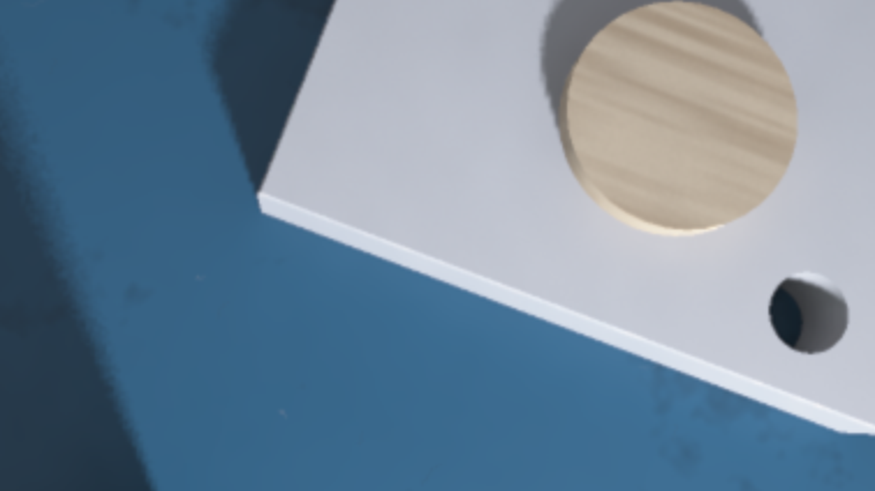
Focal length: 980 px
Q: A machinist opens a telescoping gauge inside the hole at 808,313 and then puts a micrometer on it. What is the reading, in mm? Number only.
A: 16
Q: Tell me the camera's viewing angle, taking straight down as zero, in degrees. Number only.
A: 12
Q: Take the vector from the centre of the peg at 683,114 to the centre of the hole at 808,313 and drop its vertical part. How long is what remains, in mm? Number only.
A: 46
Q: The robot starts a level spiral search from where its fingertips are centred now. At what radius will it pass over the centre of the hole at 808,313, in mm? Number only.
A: 101
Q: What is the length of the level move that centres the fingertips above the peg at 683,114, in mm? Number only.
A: 102
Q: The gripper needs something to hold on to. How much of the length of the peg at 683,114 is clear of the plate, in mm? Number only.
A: 6
